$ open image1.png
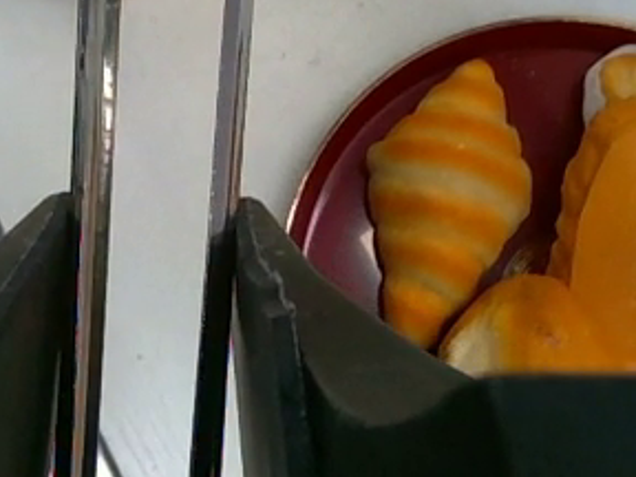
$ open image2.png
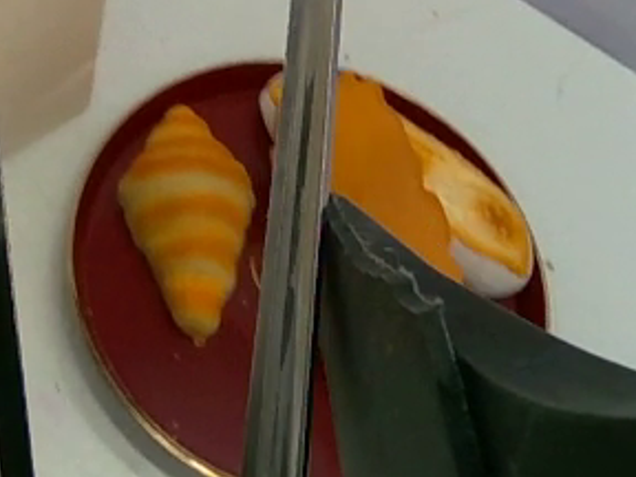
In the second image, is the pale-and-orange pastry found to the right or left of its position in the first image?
Left.
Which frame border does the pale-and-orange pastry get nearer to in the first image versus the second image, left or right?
Right.
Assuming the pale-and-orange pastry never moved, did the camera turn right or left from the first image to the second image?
Right.
